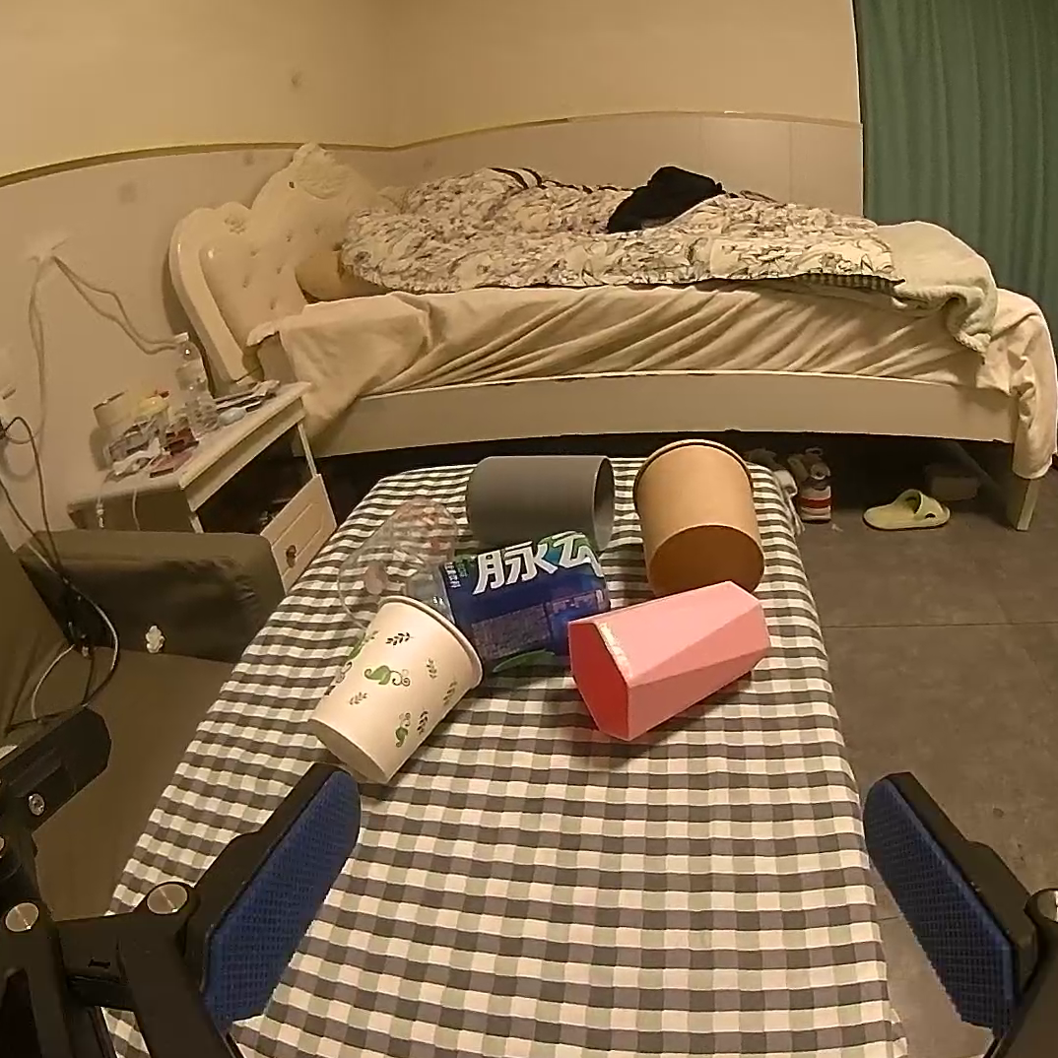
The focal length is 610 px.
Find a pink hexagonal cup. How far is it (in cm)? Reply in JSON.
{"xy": [664, 656], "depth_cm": 28.9}
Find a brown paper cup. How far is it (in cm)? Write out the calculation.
Position in the image: (698, 515)
Opposite edges: (641, 528), (755, 510)
Apparent span = √((755 - 641)² + (528 - 510)²) = 115 px
Real span ≈ 7.3 cm
Distance = focal length · real span / apparent span = 610 · 7.3 / 115 = 38.7 cm
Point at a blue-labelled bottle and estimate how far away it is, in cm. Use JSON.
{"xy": [526, 590], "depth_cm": 32.9}
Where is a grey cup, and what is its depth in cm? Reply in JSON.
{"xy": [541, 498], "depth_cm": 42.6}
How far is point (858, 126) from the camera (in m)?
1.916
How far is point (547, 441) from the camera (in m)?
1.355
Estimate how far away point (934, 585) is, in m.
1.222
